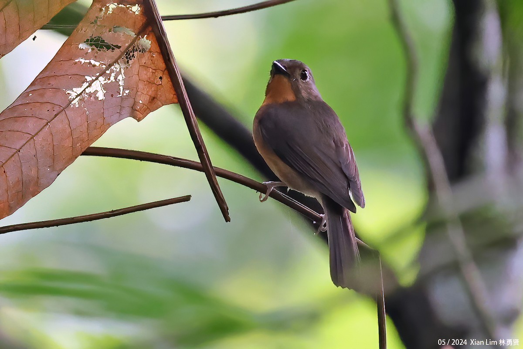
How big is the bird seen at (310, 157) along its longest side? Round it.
14 centimetres
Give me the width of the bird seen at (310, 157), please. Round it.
5 centimetres
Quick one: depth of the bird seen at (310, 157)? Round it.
41 centimetres
